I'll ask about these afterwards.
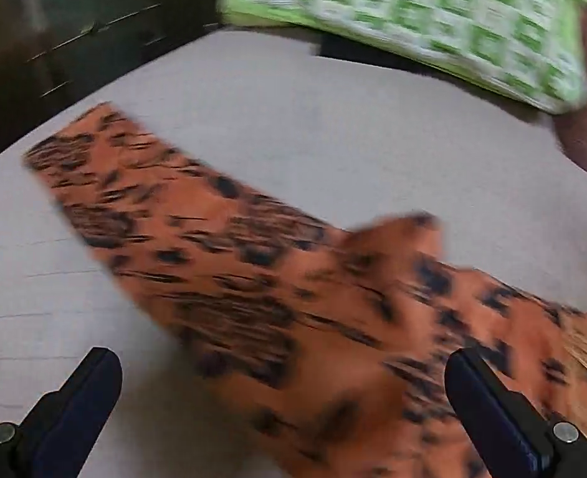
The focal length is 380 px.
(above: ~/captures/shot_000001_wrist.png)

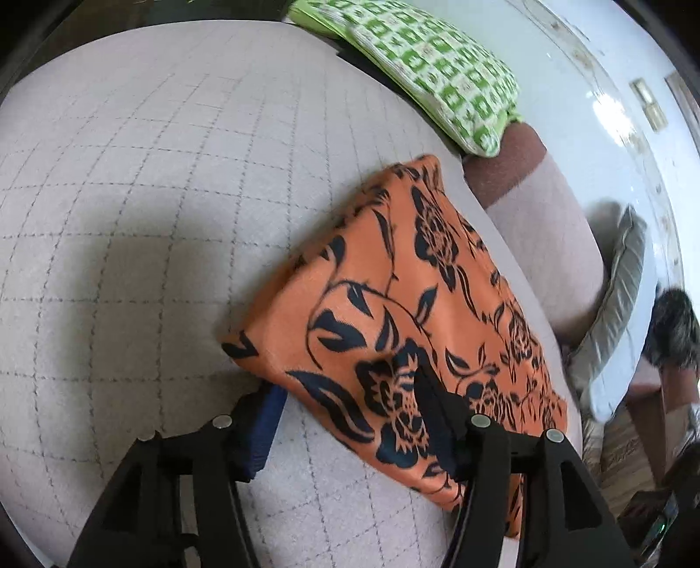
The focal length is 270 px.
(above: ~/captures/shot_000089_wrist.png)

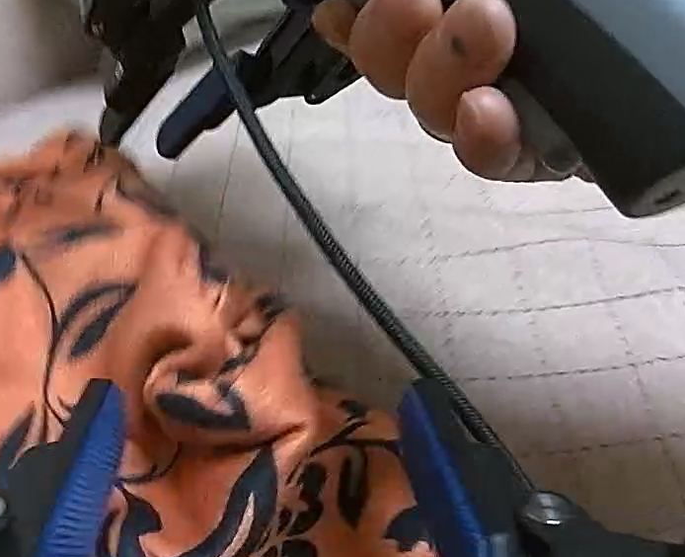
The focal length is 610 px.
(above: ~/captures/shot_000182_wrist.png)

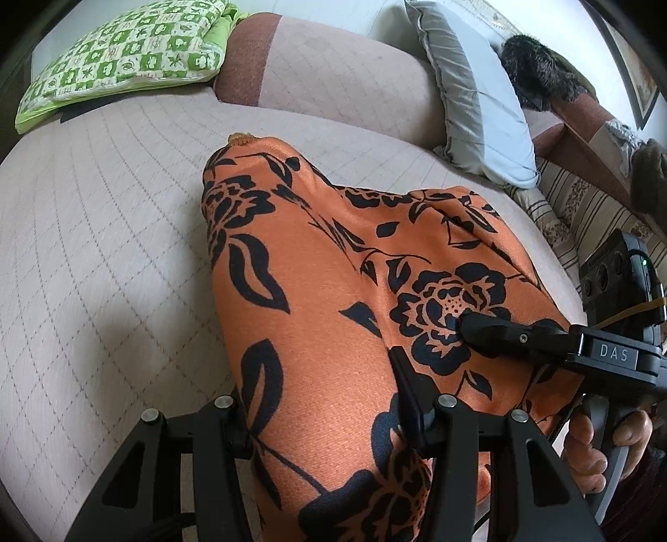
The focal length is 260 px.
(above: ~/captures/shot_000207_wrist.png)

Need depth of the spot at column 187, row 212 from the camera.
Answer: 198 millimetres.
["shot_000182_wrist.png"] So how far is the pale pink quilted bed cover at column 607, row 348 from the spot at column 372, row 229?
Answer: 127 millimetres.
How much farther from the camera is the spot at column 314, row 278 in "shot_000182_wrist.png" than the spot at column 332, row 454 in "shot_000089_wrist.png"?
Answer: 158 millimetres.
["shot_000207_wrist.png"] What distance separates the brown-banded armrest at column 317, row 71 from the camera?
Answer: 370 millimetres.
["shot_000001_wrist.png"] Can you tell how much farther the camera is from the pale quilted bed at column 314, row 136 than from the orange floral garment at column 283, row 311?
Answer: 162 millimetres.
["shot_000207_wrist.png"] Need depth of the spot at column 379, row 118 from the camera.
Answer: 469 millimetres.
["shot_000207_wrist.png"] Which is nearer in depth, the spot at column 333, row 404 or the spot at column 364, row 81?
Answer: The spot at column 333, row 404.
